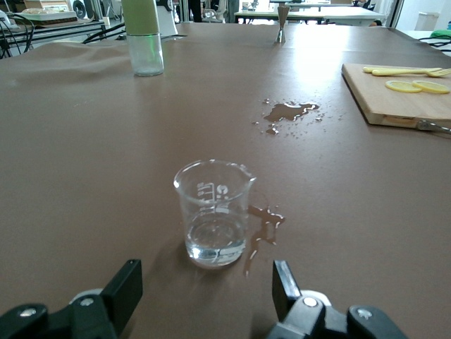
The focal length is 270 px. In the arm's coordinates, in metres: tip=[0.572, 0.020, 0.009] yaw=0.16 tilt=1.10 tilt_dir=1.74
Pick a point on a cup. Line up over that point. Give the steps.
Cup: pixel (212, 187)
Going straight down, the gripper lands at: (210, 287)
Offset right in the picture ≈ 0.000 m
Offset up in the picture ≈ 0.079 m
Picture right, in the arm's axes = (cos(yaw), sin(yaw)) = (cos(0.16), sin(0.16)) = (0.987, 0.159)
Picture up, in the arm's axes = (-sin(yaw), cos(yaw)) = (-0.159, 0.987)
Move = offset right * picture right + offset up * picture up = 0.000 * (0.987, 0.159) + 0.079 * (-0.159, 0.987) = (-0.013, 0.078) m
Goal = tip + move = (0.572, 0.020) + (-0.013, 0.078) = (0.559, 0.098) m
Length of the move = sqrt((-0.013)^2 + 0.078^2) = 0.079 m
Lined up to begin with (within 0.02 m)? 0.079 >= 0.02, so no
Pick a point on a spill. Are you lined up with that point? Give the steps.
Spill: pixel (271, 219)
Going straight down, the gripper lands at: (210, 287)
Offset right in the picture ≈ 0.048 m
Offset up in the picture ≈ 0.062 m
Picture right, in the arm's axes = (cos(yaw), sin(yaw)) = (cos(0.16), sin(0.16)) = (0.987, 0.159)
Picture up, in the arm's axes = (-sin(yaw), cos(yaw)) = (-0.159, 0.987)
Move = offset right * picture right + offset up * picture up = 0.048 * (0.987, 0.159) + 0.062 * (-0.159, 0.987) = (0.038, 0.069) m
Goal = tip + move = (0.572, 0.020) + (0.038, 0.069) = (0.610, 0.089) m
Length of the move = sqrt(0.038^2 + 0.069^2) = 0.079 m
Lined up (within 0.02 m)? 0.079 >= 0.02, so no
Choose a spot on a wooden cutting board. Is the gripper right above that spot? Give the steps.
Wooden cutting board: pixel (384, 106)
Going straight down, the gripper lands at: (210, 287)
Offset right in the picture ≈ 0.246 m
Offset up in the picture ≈ 0.280 m
Picture right, in the arm's axes = (cos(yaw), sin(yaw)) = (cos(0.16), sin(0.16)) = (0.987, 0.159)
Picture up, in the arm's axes = (-sin(yaw), cos(yaw)) = (-0.159, 0.987)
Move = offset right * picture right + offset up * picture up = 0.246 * (0.987, 0.159) + 0.280 * (-0.159, 0.987) = (0.198, 0.315) m
Goal = tip + move = (0.572, 0.020) + (0.198, 0.315) = (0.770, 0.335) m
Length of the move = sqrt(0.198^2 + 0.315^2) = 0.372 m
Lined up (within 0.02 m)? 0.372 >= 0.02, so no
